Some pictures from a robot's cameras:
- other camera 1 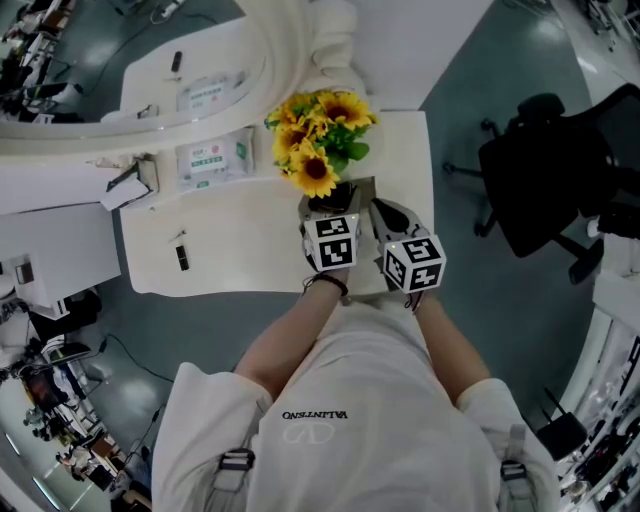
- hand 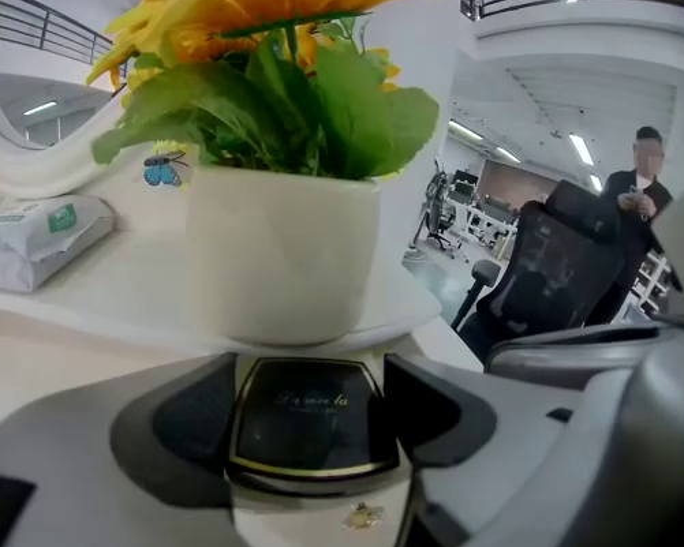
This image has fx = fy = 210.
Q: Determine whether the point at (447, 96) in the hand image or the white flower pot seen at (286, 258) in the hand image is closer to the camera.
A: the white flower pot seen at (286, 258) in the hand image
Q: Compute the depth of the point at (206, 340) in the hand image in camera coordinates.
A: 89 millimetres
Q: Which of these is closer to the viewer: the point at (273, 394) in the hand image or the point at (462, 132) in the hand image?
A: the point at (273, 394) in the hand image
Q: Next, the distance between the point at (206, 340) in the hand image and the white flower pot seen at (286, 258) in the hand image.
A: 65 millimetres
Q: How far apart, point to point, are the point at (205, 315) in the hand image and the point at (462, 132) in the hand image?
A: 5539 millimetres
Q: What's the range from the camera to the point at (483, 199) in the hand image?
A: 4531 millimetres
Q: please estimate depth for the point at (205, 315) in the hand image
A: 83 millimetres
